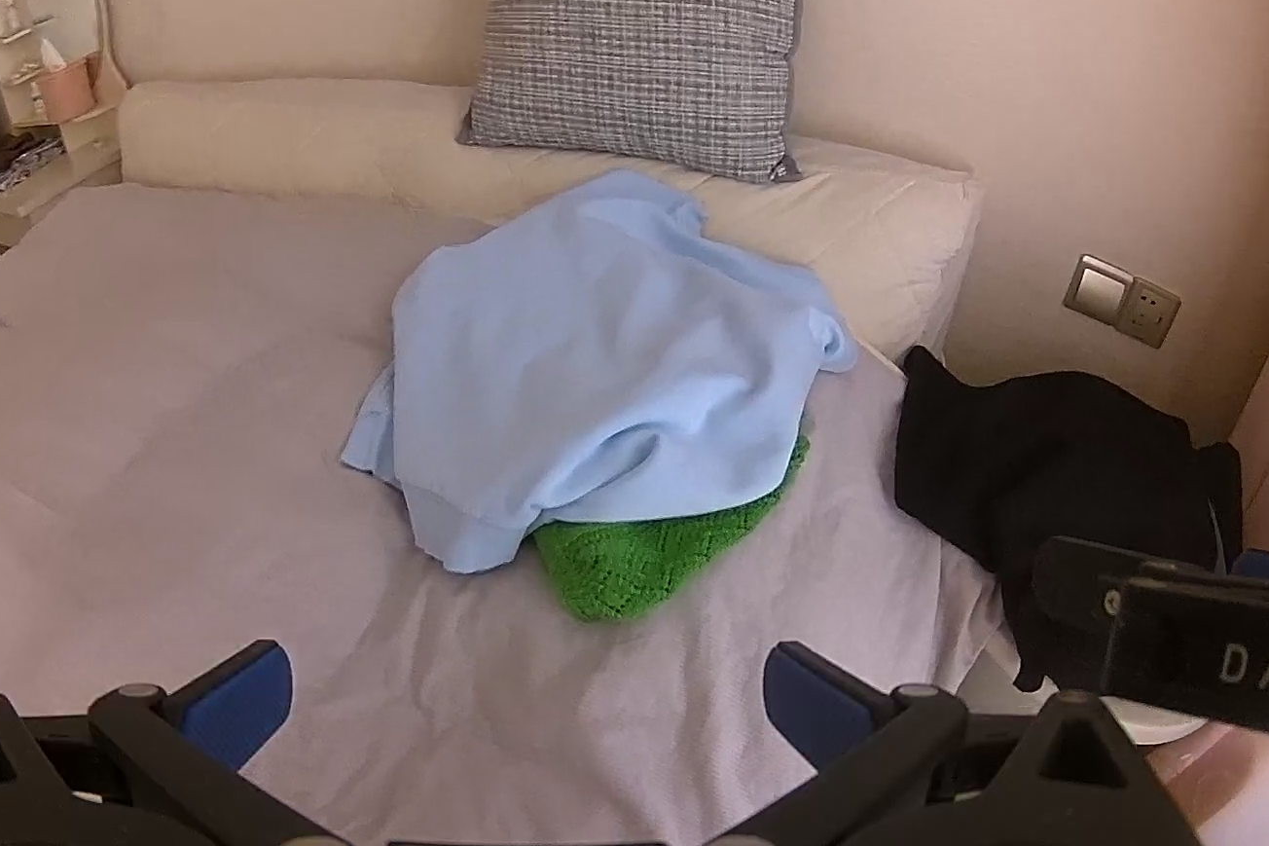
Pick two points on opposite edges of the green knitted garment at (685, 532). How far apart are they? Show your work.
Real size ≈ 19.6 cm
Edges: (551, 586), (782, 494)
Size in the image = √((782 - 551)² + (586 - 494)²) = 249 px
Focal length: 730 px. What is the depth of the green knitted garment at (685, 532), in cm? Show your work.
Distance from the camera = focal length · real size / size in the image = 730 · 19.6 / 249 = 57.5 cm
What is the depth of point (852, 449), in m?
0.658
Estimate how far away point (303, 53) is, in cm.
104.3
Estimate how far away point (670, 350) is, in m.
0.595
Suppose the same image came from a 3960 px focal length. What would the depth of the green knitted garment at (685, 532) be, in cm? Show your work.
Distance from the camera = focal length · real size / size in the image = 3960 · 19.6 / 249 = 311.7 cm
